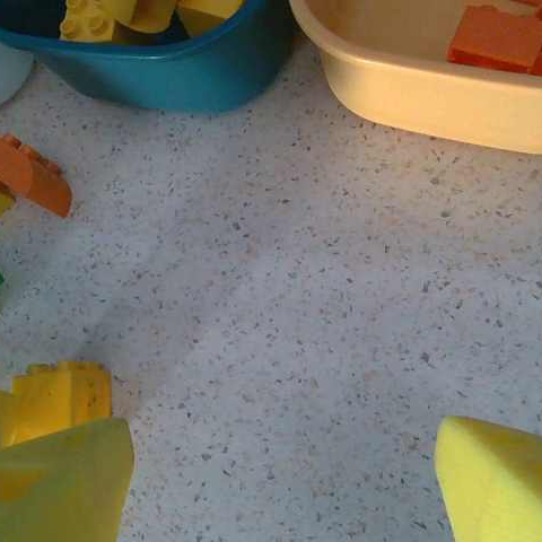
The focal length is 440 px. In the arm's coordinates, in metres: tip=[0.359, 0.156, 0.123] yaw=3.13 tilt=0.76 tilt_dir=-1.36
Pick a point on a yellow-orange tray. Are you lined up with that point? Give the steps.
Yellow-orange tray: pixel (455, 107)
Spot straight below the gripper: (332, 419)
Error right in the image ≈ 0.059 m
Error up in the image ≈ 0.120 m
Image right, in the arm's axes = (cos(yaw), sin(yaw)) = (cos(3.13), sin(3.13)) = (-1.000, 0.012)
Image up, in the arm's axes = (-sin(yaw), cos(yaw)) = (-0.012, -1.000)
Move = error right × image right + error up × image up = 0.059 × (-1.000, 0.012) + 0.120 × (-0.012, -1.000) = (-0.060, -0.119) m
Target = tip + move = (0.359, 0.156) + (-0.060, -0.119) = (0.299, 0.037) m
Length of the move = √((-0.060)² + (-0.119)²) = 0.133 m
Lined up (within 0.02 m)? 0.133 ≥ 0.02, so no
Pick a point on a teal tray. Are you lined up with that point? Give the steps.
Teal tray: pixel (174, 85)
Spot straight below the gripper: (332, 419)
Error right in the image ≈ -0.064 m
Error up in the image ≈ 0.151 m
Image right, in the arm's axes = (cos(yaw), sin(yaw)) = (cos(3.13), sin(3.13)) = (-1.000, 0.012)
Image up, in the arm's axes = (-sin(yaw), cos(yaw)) = (-0.012, -1.000)
Move = error right × image right + error up × image up = -0.064 × (-1.000, 0.012) + 0.151 × (-0.012, -1.000) = (0.062, -0.152) m
Target = tip + move = (0.359, 0.156) + (0.062, -0.152) = (0.421, 0.004) m
Length of the move = √(0.062² + (-0.152)²) = 0.164 m
Lined up (within 0.02 m)? 0.164 ≥ 0.02, so no
